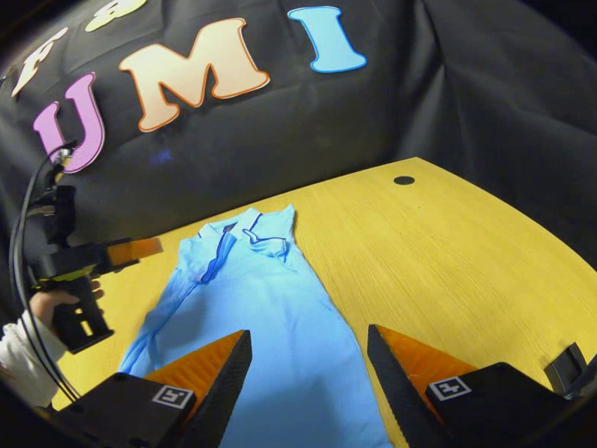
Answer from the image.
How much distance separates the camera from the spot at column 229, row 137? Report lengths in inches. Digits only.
22.3
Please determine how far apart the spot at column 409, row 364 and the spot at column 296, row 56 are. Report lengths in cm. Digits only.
70.9
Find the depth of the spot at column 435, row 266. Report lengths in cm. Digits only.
31.8
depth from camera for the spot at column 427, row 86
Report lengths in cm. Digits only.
61.2
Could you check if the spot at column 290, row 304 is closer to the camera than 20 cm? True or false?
false
